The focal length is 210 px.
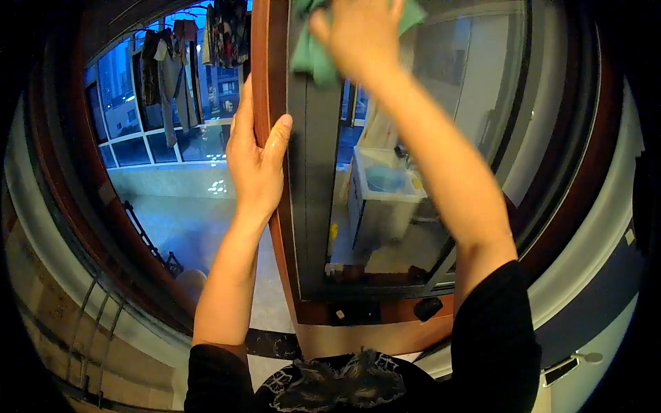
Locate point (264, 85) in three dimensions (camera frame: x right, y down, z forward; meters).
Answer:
(-0.060, -0.114, 0.173)

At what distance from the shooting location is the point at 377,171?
168.0 centimetres

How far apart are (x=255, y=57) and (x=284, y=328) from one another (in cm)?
160.7

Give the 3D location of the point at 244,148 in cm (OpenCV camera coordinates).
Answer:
(-8.0, -5.5, 19.0)

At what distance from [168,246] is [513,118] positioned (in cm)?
229.2

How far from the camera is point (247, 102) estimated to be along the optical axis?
7.10 inches

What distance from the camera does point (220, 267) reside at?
229 mm

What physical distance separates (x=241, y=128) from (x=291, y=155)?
0.139m

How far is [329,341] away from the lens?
0.999 metres

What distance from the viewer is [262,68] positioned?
0.526ft

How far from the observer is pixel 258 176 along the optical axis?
198 millimetres

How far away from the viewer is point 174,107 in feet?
4.406

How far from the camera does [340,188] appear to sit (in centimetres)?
224.0

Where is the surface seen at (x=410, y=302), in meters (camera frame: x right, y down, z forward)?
(0.270, 0.315, 0.592)

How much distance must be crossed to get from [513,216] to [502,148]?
0.532m

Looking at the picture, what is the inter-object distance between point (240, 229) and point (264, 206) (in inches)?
1.57

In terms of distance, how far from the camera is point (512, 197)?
0.628 meters
